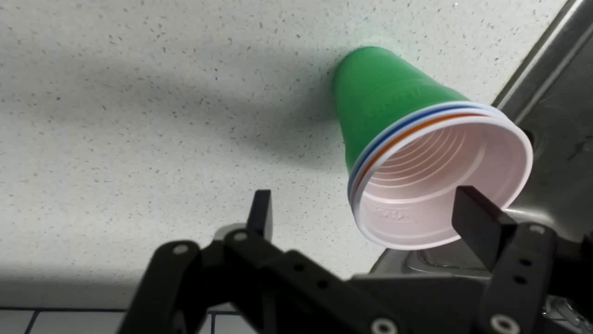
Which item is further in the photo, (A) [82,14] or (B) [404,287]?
(A) [82,14]

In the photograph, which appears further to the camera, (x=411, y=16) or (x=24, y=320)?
(x=24, y=320)

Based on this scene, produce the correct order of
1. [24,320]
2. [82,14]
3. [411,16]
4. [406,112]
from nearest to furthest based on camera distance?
[406,112]
[82,14]
[411,16]
[24,320]

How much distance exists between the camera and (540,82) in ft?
0.953

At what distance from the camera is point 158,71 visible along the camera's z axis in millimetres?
250

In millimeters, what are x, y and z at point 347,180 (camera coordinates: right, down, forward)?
(49, 14, 344)

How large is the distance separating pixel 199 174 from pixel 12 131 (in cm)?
14.6

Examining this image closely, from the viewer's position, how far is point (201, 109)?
10.82 inches

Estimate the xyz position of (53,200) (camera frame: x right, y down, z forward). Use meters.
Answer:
(-0.231, 0.031, 0.320)

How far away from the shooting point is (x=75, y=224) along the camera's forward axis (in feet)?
1.132

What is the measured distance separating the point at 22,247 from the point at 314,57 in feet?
1.180

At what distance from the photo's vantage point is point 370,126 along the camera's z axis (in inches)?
7.06

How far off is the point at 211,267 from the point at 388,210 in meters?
0.138

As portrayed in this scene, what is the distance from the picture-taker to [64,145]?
11.10 inches

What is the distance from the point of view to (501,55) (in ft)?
0.893

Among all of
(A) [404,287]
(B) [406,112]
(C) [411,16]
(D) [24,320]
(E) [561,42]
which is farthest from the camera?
(D) [24,320]

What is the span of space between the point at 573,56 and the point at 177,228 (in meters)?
0.399

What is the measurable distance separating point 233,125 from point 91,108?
0.108 meters

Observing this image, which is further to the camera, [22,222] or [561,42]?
[22,222]

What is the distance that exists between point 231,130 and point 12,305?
0.381m

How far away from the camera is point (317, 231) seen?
0.392 m

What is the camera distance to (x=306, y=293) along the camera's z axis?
0.270 feet

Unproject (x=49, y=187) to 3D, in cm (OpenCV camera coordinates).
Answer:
(-22.7, 1.9, 30.9)
